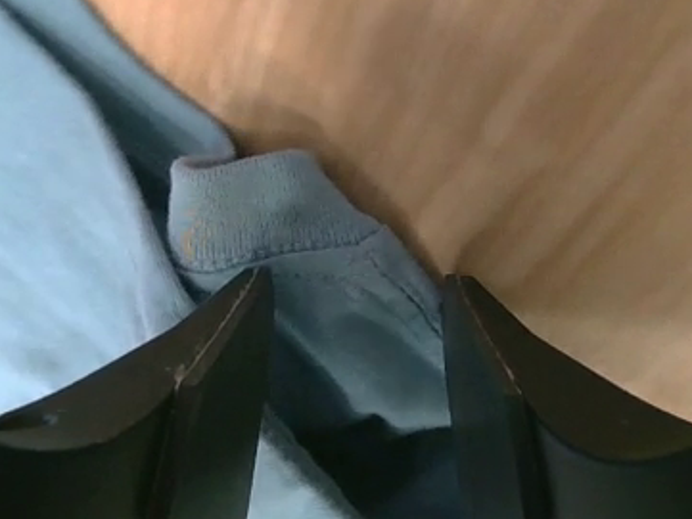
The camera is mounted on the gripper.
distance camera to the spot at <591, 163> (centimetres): 12.0
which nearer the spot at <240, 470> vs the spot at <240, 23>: spot at <240, 470>
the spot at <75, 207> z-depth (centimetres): 18.1
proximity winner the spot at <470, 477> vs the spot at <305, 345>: spot at <470, 477>
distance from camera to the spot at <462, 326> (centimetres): 11.3
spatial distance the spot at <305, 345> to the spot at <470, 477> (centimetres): 5.7
